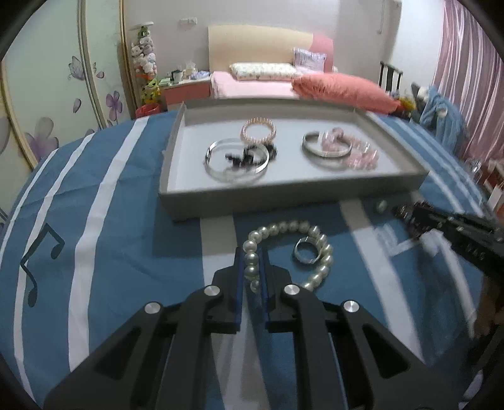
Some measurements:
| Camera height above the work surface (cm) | 13.3 |
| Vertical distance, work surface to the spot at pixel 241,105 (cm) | 1.8 |
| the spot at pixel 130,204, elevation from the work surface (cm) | 0.0 |
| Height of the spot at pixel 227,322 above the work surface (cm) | 5.9 |
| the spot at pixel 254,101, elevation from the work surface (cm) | 2.3 |
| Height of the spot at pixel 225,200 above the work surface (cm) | 2.2 |
